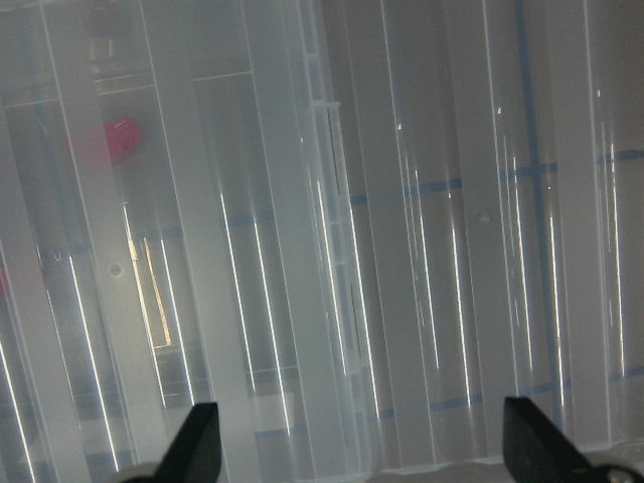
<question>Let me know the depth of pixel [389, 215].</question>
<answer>48.6 cm</answer>
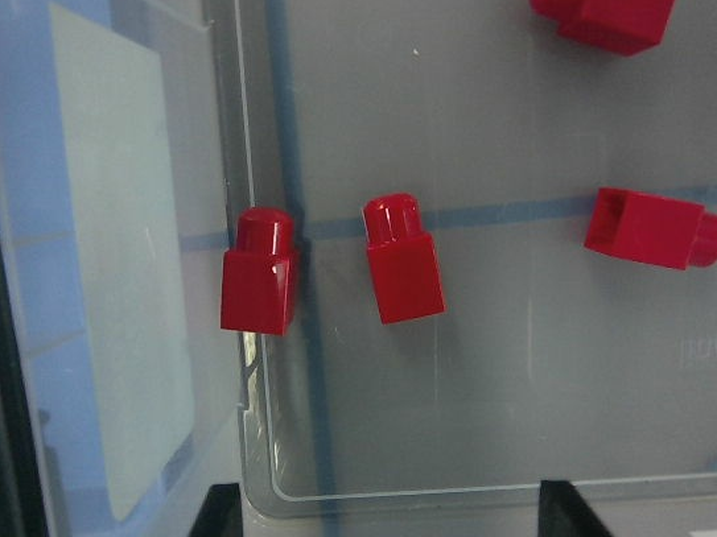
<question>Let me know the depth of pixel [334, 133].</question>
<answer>30.5 cm</answer>
